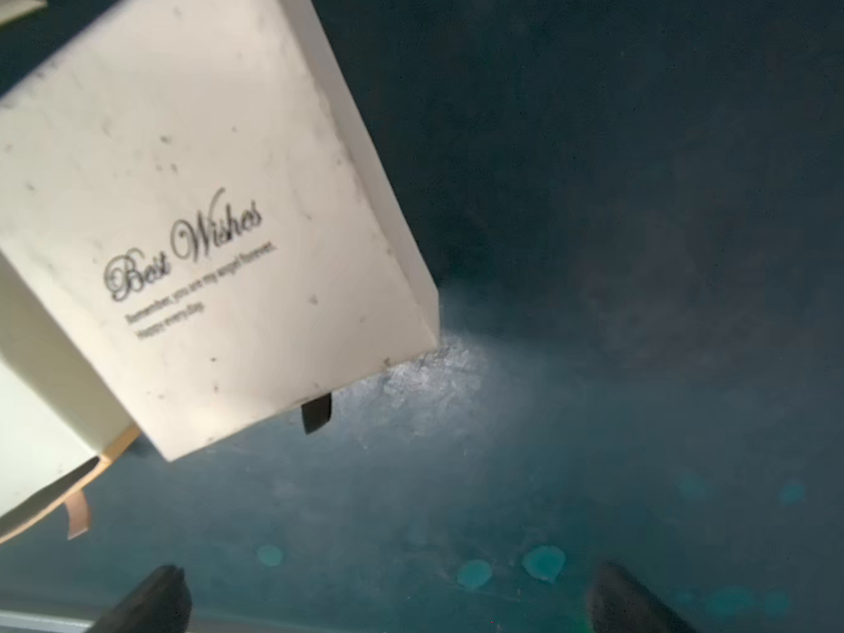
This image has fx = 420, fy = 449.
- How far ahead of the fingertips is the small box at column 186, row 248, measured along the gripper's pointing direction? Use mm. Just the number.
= 18
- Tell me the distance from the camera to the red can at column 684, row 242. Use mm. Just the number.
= red can not visible
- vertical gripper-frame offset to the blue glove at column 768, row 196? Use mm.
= not found
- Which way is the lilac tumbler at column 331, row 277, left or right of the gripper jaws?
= no lilac tumbler visible
